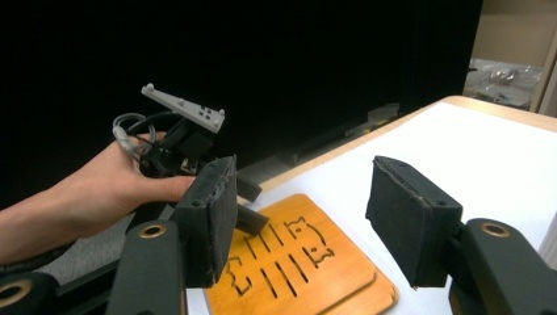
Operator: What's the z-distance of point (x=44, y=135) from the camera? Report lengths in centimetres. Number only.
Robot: 86.4
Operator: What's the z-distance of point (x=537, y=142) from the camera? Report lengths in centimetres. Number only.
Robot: 36.8
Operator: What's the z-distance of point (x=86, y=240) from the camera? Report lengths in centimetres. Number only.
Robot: 134.4
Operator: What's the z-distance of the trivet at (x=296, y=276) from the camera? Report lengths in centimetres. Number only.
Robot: 26.1
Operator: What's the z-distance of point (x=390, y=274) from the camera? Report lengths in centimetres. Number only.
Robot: 25.3
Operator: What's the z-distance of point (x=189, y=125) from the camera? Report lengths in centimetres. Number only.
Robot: 29.1
